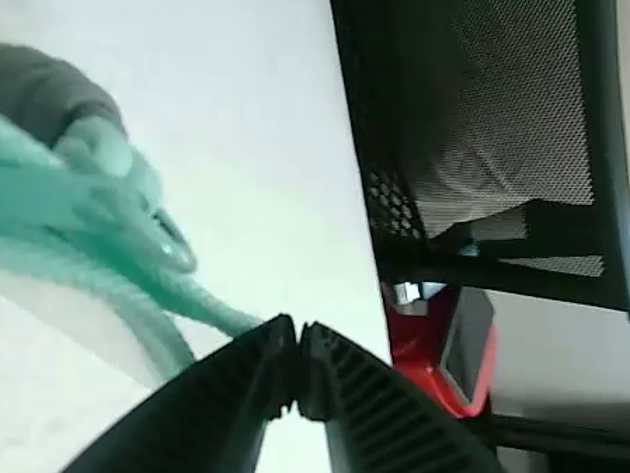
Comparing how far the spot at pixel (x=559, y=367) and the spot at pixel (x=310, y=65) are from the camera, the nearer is the spot at pixel (x=310, y=65).
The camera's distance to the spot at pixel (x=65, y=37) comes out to 29.6cm.
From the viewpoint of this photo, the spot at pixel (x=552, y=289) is 62.0cm away.
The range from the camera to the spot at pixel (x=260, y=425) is 11.0cm.
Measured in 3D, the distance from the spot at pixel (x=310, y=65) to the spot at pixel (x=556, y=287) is 34.6cm.
